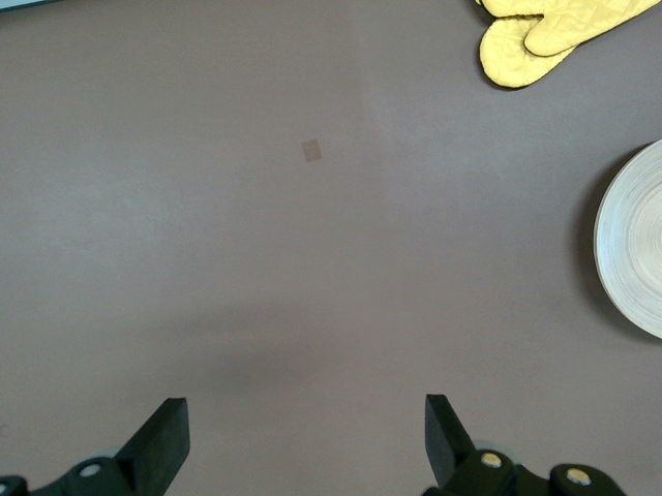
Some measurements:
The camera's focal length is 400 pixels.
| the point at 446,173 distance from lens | 0.584 meters. |
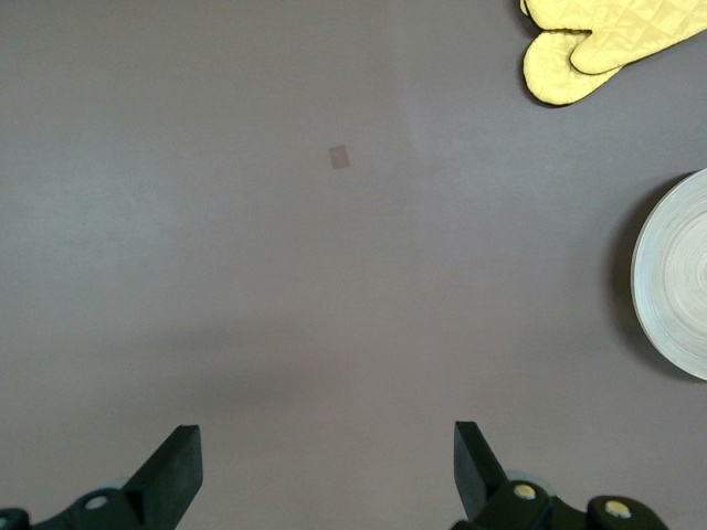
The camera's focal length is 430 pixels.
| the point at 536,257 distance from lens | 0.595 meters. |
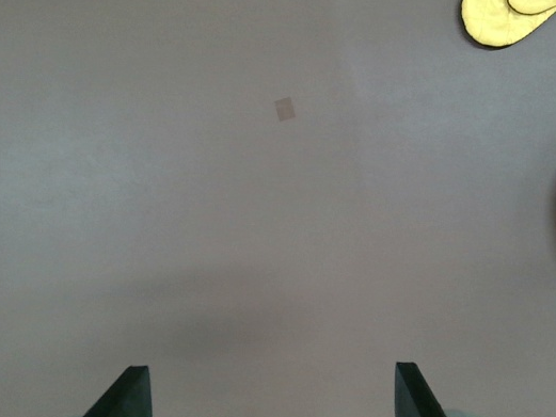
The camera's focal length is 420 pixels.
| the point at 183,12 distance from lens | 0.595 meters. |
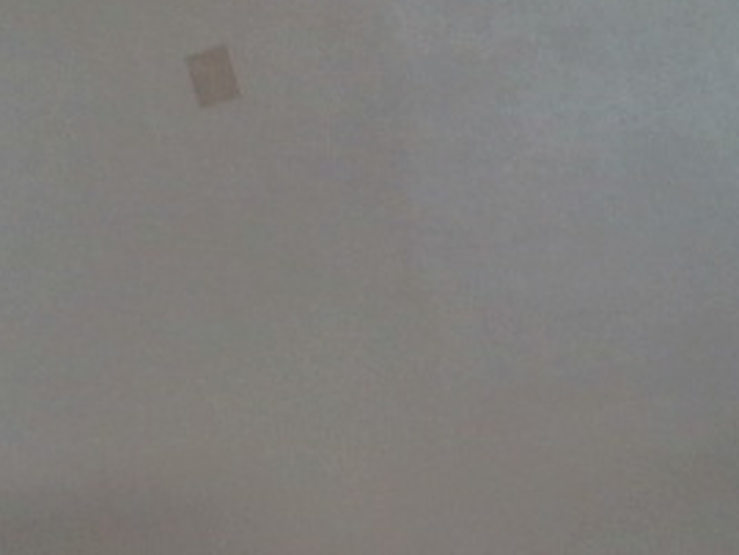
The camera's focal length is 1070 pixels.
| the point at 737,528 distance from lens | 0.608 meters. |
